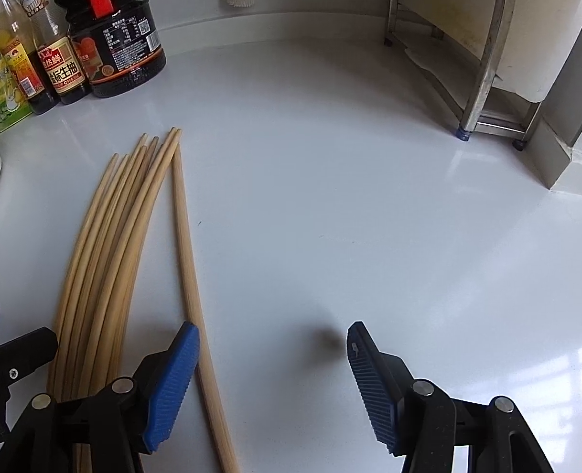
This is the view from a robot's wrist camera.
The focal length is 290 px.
I want to know how far point [329, 29] is from the camera. (Unit: centimeters) A rough figure will do. Number only. -> 31
How far is point [236, 13] from me, looking through this camera (centimeters)? A rough figure will do. Number only. -> 30
For point [252, 105] and point [26, 255], how much farther from the camera is the first (centimeters)? A rough figure will do. Number only. -> 7
Point [303, 412] to point [448, 190], how far (centimeters)? A rough figure will do. Number only. -> 16
Please report the distance between the lens and point [303, 412]. (Unit: centimeters) A rough figure will do. Number only. -> 11
Find the distance between point [125, 194] and the camera. (Unit: centimeters) A rough figure will do. Number only. -> 17
